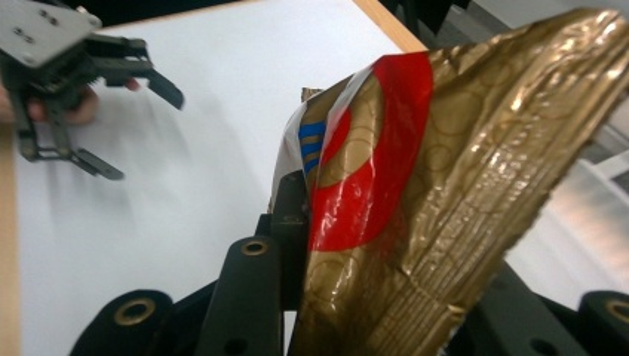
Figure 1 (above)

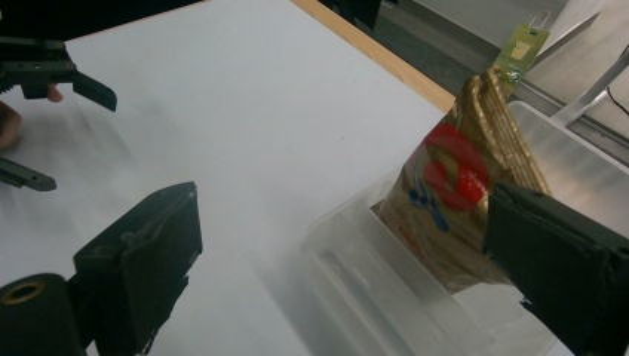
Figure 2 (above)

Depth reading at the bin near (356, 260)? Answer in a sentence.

Along the camera's viewing axis, the bin near (356, 260) is 286 millimetres out.

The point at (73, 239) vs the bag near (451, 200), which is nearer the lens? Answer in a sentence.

In the comparison between the point at (73, 239) and the bag near (451, 200), the closer to the camera is the bag near (451, 200).

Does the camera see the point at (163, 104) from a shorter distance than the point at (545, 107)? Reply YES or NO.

YES.

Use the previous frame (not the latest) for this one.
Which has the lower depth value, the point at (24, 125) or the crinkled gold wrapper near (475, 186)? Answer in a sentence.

Checking the point at (24, 125) against the crinkled gold wrapper near (475, 186), the one with less depth is the crinkled gold wrapper near (475, 186).

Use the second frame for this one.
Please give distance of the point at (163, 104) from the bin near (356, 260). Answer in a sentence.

The 3D distance between the point at (163, 104) and the bin near (356, 260) comes to 286 millimetres.

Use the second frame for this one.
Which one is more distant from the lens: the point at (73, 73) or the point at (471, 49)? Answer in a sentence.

Between the point at (471, 49) and the point at (73, 73), the one that lies farther from the camera is the point at (471, 49).

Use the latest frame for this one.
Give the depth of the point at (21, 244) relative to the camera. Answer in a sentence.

Along the camera's viewing axis, the point at (21, 244) is 280 millimetres out.

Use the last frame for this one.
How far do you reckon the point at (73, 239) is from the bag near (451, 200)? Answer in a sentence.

The distance from the point at (73, 239) to the bag near (451, 200) is 313 millimetres.

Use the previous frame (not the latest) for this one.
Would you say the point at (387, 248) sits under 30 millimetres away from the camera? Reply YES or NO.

NO.

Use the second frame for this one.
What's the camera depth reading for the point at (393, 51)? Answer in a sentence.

The estimated depth of the point at (393, 51) from the camera is 1496 millimetres.

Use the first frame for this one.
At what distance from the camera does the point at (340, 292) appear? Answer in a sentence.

The range from the camera to the point at (340, 292) is 69 millimetres.

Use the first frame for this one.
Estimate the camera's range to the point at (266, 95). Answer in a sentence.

Measured from the camera, the point at (266, 95) is 412 millimetres away.

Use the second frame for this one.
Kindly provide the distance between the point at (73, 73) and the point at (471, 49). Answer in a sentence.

The Euclidean distance from the point at (73, 73) to the point at (471, 49) measures 1614 millimetres.

